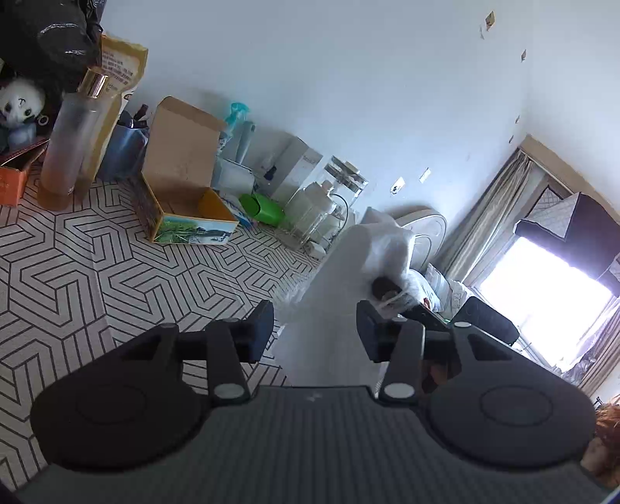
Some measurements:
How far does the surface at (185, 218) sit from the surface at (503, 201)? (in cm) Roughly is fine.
309 cm
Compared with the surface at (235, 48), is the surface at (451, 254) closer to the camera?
no
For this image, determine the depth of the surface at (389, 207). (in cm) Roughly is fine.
142 cm
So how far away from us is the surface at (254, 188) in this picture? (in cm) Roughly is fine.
71 cm
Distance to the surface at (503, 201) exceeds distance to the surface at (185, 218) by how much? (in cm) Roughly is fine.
216 cm
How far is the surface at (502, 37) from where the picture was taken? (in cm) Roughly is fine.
97 cm
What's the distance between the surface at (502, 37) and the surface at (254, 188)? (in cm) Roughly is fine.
149 cm
